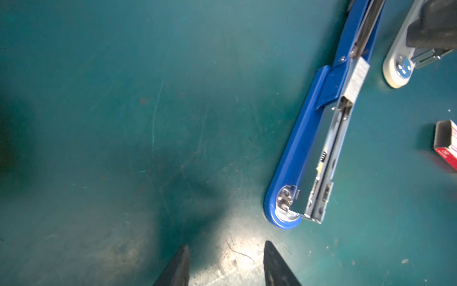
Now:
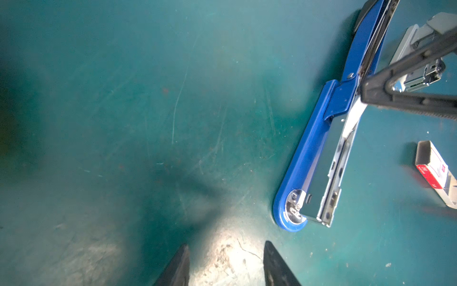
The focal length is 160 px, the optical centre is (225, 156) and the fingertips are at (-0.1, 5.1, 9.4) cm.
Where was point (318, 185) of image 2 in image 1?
[307, 179]
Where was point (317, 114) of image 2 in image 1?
[308, 105]
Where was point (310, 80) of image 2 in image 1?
[300, 70]
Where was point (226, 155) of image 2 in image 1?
[208, 157]
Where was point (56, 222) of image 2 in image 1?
[48, 232]
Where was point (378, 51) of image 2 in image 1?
[374, 28]
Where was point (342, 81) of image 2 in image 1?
[334, 66]
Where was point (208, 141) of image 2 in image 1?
[189, 145]
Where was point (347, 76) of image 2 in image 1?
[338, 60]
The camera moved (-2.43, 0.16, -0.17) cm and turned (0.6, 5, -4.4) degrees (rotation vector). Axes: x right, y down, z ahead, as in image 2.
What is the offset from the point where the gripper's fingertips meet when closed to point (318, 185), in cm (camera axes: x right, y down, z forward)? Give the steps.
Same point in image 1: (307, 179)
Lens distortion: small
Without the rotation = (307, 179) rotated by (-0.6, -5, 4.4) degrees = (288, 185)
Parallax in x = 288 − 318 = -30 px
Pixels from centre = 288 − 225 = 63 px
Depth = (focal length × move right − pixels from centre × move ahead) ÷ parallax = (160 × (-2.43) − 63 × (-0.17)) ÷ (-30) = (-388.8 − (-10.71)) ÷ (-30) = -378.09 ÷ (-30) = 12.6 cm
Right of the camera ≈ 7.4 cm
Down from the camera ≈ 2.1 cm
From the fingertips = (right, down, depth) − fingertips = (7.4, 2.1, 12.6) − (-0.1, 5.1, 9.4) = (7.5, -3.0, 3.2) cm
Between the fingers? no
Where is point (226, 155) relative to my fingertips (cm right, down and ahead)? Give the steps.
Same point in image 1: (208, 157)
Lens distortion: small
Without the rotation = (208, 157) rotated by (-0.6, -5, 4.4) degrees = (194, 157)
Parallax in x = 194 − 226 = -32 px
Pixels from centre = 194 − 225 = -31 px
Depth = (focal length × move right − pixels from centre × move ahead) ÷ parallax = (160 × (-2.43) − (-31) × (-0.17)) ÷ (-32) = (-388.8 − 5.27) ÷ (-32) = -394.07 ÷ (-32) = 12.3 cm
Right of the camera = (x − centre x) × depth ÷ focal length = (226 − 225) × 12.3 ÷ 160 = 0.1 cm
Down from the camera = (y − centre y) × depth ÷ focal length = (155 − 156) × 12.3 ÷ 160 = -0.1 cm
From the fingertips = (right, down, depth) − fingertips = (0.1, -0.1, 12.3) − (-0.1, 5.1, 9.4) = (0.2, -5.2, 2.9) cm
Between the fingers? no
